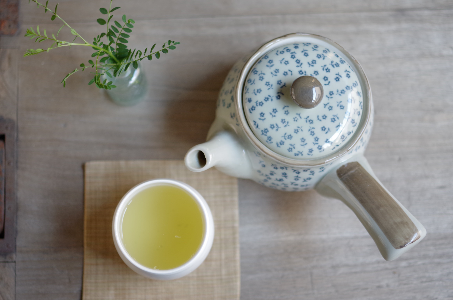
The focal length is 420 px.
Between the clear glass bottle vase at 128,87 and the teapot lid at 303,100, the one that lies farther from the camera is the clear glass bottle vase.
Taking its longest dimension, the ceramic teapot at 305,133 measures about 0.187 metres.
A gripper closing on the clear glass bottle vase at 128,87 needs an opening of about 0.040 metres.
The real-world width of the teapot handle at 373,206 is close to 0.030 metres.
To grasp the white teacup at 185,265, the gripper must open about 0.081 metres.
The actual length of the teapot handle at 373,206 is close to 0.081 metres.
